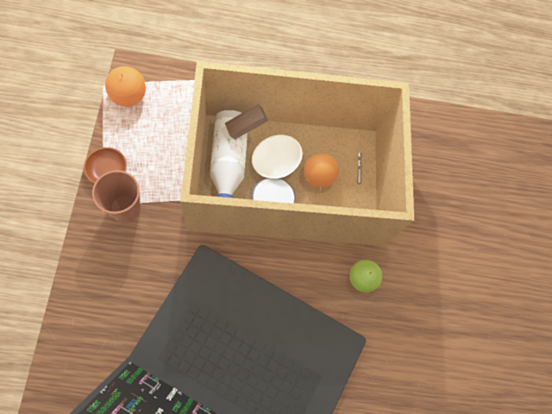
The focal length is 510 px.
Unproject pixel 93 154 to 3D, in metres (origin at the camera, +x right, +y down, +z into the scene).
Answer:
(-0.351, -0.100, 0.974)

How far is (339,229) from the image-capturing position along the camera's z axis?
903mm

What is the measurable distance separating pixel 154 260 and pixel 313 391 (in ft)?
1.206

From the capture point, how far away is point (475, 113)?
1.112 meters

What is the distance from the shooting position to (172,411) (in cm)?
79.4

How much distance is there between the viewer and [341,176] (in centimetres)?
102.5

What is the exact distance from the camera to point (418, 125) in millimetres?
1087

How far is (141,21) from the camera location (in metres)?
2.184

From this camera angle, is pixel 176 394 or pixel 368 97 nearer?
pixel 176 394

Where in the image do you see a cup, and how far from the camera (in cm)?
(117, 195), 95.5 cm

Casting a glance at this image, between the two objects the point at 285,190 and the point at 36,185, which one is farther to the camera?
the point at 36,185

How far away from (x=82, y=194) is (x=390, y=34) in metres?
1.777

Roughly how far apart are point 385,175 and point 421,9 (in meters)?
1.707

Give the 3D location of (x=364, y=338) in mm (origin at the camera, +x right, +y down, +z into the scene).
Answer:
(160, 238, 919)

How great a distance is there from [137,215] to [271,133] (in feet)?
1.028

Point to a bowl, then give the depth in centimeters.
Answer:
[103, 162], 98.1 centimeters

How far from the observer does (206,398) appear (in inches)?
33.81

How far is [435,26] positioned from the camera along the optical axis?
92.18 inches

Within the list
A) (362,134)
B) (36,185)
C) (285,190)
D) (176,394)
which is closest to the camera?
(176,394)

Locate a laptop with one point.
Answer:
[230, 350]
